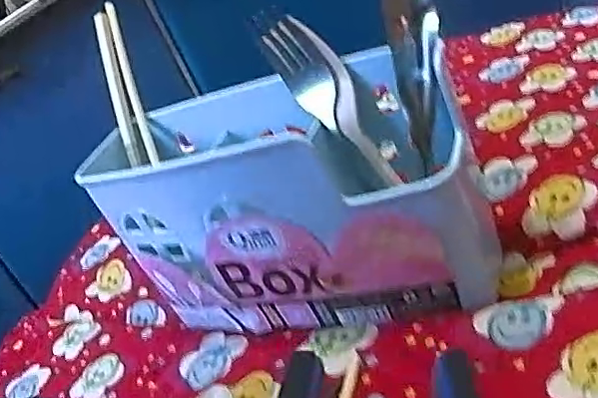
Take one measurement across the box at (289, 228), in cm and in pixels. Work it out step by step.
Actual size ≈ 12.5 cm
Edges: (268, 78), (304, 327)
Size in pixels = sqrt((304 - 268)^2 + (327 - 78)^2) = 252 px
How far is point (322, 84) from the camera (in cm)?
27.8
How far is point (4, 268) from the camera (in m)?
0.747
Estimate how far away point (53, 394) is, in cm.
33.7
